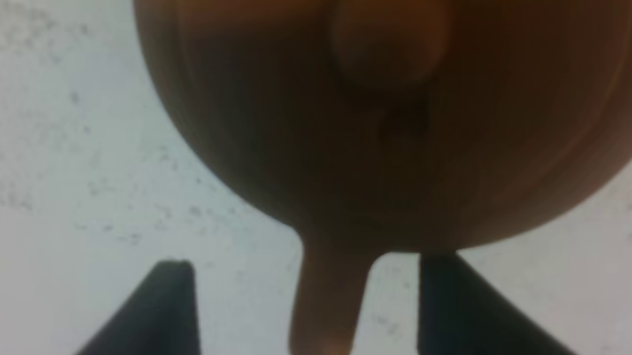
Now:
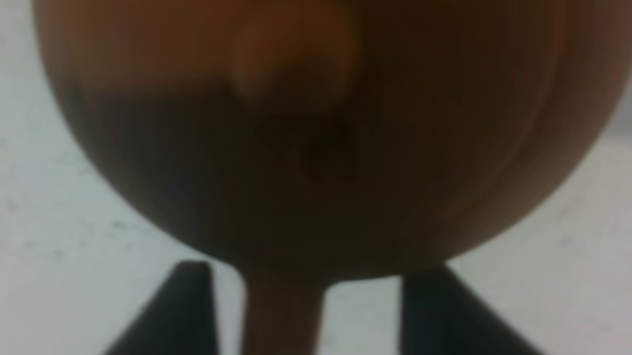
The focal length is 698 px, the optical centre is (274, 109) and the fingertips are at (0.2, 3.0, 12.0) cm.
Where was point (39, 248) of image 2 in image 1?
[117, 231]
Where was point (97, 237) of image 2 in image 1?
[174, 221]
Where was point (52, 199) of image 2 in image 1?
[132, 185]
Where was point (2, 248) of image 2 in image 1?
[83, 231]
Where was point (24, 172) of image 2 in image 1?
[107, 160]
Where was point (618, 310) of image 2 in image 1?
out of view
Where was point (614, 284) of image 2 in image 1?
out of view
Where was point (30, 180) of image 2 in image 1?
[112, 167]
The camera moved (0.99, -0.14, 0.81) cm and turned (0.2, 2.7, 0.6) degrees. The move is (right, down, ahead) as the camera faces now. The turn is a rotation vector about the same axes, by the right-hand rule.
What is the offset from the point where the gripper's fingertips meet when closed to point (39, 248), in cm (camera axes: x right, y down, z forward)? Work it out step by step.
Same point in image 1: (117, 231)
Lens distortion: small
Without the rotation = (117, 231) rotated by (-0.2, -2.7, -0.6) degrees = (83, 237)
Parallax in x = 83 − 39 = 44 px
Pixels from centre = 83 − 274 = -191 px
Depth = (focal length × move right − pixels from centre × move ahead) ÷ parallax = (698 × 0.99 − (-191) × 0.81) ÷ 44 = (691.02 − (-154.71)) ÷ 44 = 845.73 ÷ 44 = 19.2 cm
Right of the camera = (x − centre x) × depth ÷ focal length = (39 − 274) × 19.2 ÷ 698 = -6.5 cm
Down from the camera = (y − centre y) × depth ÷ focal length = (248 − 109) × 19.2 ÷ 698 = 3.8 cm
Offset = (right, down, depth) − fingertips = (-6.5, 3.8, 19.2) − (0.2, 3.0, 12.0) = (-6.7, 0.8, 7.2) cm
If I closed now, would that point be between the fingertips? no
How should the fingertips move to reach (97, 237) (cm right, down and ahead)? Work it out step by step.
Same point in image 1: (174, 221)
Lens distortion: small
Without the rotation = (174, 221) rotated by (-0.2, -2.7, -0.6) degrees = (141, 226)
Parallax in x = 141 − 97 = 44 px
Pixels from centre = 141 − 274 = -133 px
Depth = (focal length × move right − pixels from centre × move ahead) ÷ parallax = (698 × 0.99 − (-133) × 0.81) ÷ 44 = (691.02 − (-107.73)) ÷ 44 = 798.75 ÷ 44 = 18.2 cm
Right of the camera = (x − centre x) × depth ÷ focal length = (97 − 274) × 18.2 ÷ 698 = -4.6 cm
Down from the camera = (y − centre y) × depth ÷ focal length = (237 − 109) × 18.2 ÷ 698 = 3.3 cm
Offset = (right, down, depth) − fingertips = (-4.6, 3.3, 18.2) − (0.2, 3.0, 12.0) = (-4.8, 0.3, 6.2) cm
If I closed now, would that point be between the fingertips? no
